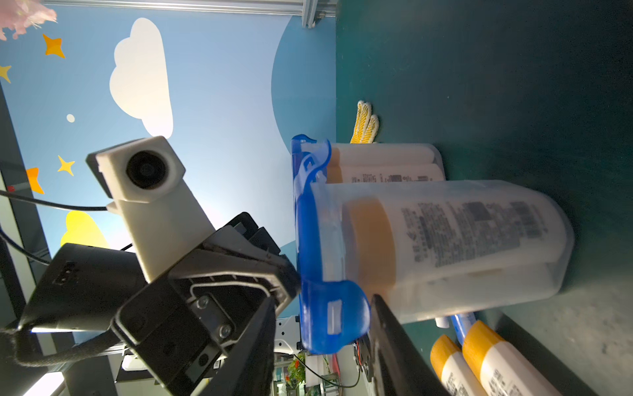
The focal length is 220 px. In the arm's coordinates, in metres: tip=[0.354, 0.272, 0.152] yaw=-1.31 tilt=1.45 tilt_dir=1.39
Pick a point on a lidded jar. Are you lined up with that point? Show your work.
Lidded jar: at (554, 274)
Going straight down, the gripper lands at: (588, 293)
Error right in the picture ~ -0.009 m
Error up in the picture ~ 0.005 m
Picture right, in the arm's axes = (cos(yaw), sin(yaw)) = (cos(-1.31), sin(-1.31)) = (0.258, -0.966)
Picture up, in the arm's axes = (-sin(yaw), cos(yaw)) = (0.966, 0.258)
Move = error right * picture right + error up * picture up = -0.009 * (0.258, -0.966) + 0.005 * (0.966, 0.258) = (0.003, 0.010) m
New position = tip + move = (0.354, 0.272) + (0.003, 0.010) = (0.357, 0.282) m
Length of the move = sqrt(0.003**2 + 0.010**2) = 0.010 m
Lined up (within 0.02 m)? 0.010 < 0.02, so yes
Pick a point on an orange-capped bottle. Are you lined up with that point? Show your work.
Orange-capped bottle: at (463, 236)
Going straight down, the gripper lands at: (588, 293)
Error right in the picture ~ -0.009 m
Error up in the picture ~ 0.027 m
Picture right, in the arm's axes = (cos(yaw), sin(yaw)) = (cos(-1.31), sin(-1.31)) = (0.258, -0.966)
Picture up, in the arm's axes = (-sin(yaw), cos(yaw)) = (0.966, 0.258)
Move = error right * picture right + error up * picture up = -0.009 * (0.258, -0.966) + 0.027 * (0.966, 0.258) = (0.024, 0.016) m
New position = tip + move = (0.354, 0.272) + (0.024, 0.016) = (0.378, 0.288) m
Length of the move = sqrt(0.024**2 + 0.016**2) = 0.029 m
Lined up (within 0.02 m)? 0.029 >= 0.02, so no
